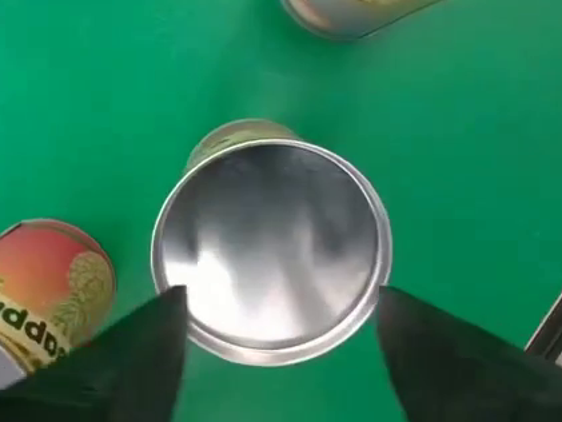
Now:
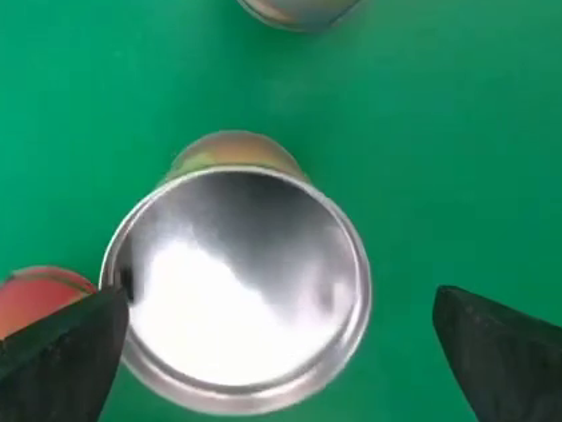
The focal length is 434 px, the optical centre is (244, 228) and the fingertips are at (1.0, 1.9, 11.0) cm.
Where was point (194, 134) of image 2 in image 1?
[220, 115]
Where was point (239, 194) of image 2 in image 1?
[278, 163]
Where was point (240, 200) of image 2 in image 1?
[278, 169]
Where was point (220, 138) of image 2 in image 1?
[247, 121]
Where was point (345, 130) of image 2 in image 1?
[359, 132]
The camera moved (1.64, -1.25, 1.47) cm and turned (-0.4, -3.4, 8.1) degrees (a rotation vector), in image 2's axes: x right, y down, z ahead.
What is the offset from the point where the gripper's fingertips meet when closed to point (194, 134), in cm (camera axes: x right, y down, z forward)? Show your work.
In image 1: (220, 115)
Lens distortion: small
Corrected for the turn = (220, 115) rotated by (0.4, 3.4, -8.1) degrees = (230, 115)
Shift in x = 230 − 194 = 36 px
Pixels from centre = 230 − 244 = -14 px
Depth = (focal length × move right − pixels from centre × move ahead) / shift = (434 × 1.64 − (-14) × 1.47) / 36 = (711.76 − (-20.58)) / 36 = 732.34 / 36 = 20.3 cm
Right of the camera = (x − centre x) × depth / focal length = (194 − 244) × 20.3 / 434 = -2.3 cm
Down from the camera = (y − centre y) × depth / focal length = (134 − 228) × 20.3 / 434 = -4.4 cm
From the fingertips = (right, down, depth) − fingertips = (-2.3, -4.4, 20.3) − (1.0, 1.9, 11.0) = (-3.3, -6.3, 9.3) cm
Would closing now pinch that exact spot? no
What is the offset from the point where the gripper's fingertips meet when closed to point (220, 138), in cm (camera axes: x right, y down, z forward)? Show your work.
In image 1: (247, 121)
Lens distortion: small
Corrected for the turn = (247, 121) rotated by (0.4, 3.4, -8.1) degrees = (257, 116)
Shift in x = 257 − 220 = 37 px
Pixels from centre = 257 − 244 = 13 px
Depth = (focal length × move right − pixels from centre × move ahead) / shift = (434 × 1.64 − 13 × 1.47) / 37 = (711.76 − 19.11) / 37 = 692.65 / 37 = 18.7 cm
Right of the camera = (x − centre x) × depth / focal length = (220 − 244) × 18.7 / 434 = -1.0 cm
Down from the camera = (y − centre y) × depth / focal length = (138 − 228) × 18.7 / 434 = -3.9 cm
From the fingertips = (right, down, depth) − fingertips = (-1.0, -3.9, 18.7) − (1.0, 1.9, 11.0) = (-2.0, -5.8, 7.7) cm
Would closing now pinch that exact spot? no
